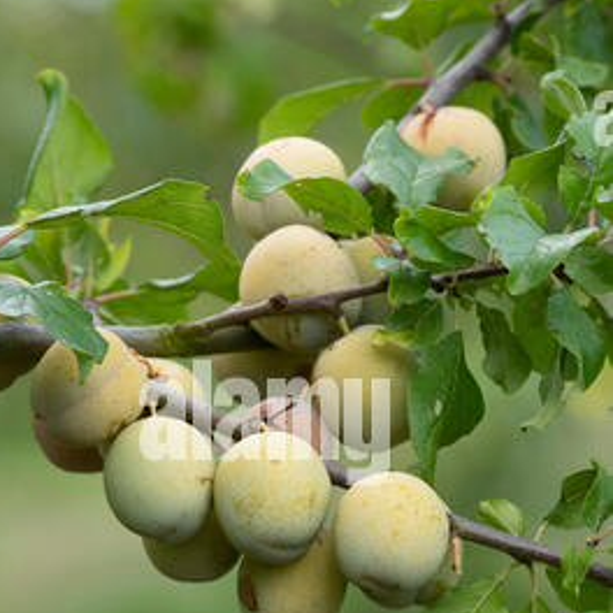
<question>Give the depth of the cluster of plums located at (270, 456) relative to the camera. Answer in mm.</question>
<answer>Estimated at 594 mm.</answer>
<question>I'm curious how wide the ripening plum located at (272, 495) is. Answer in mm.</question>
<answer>Around 37 mm across.</answer>
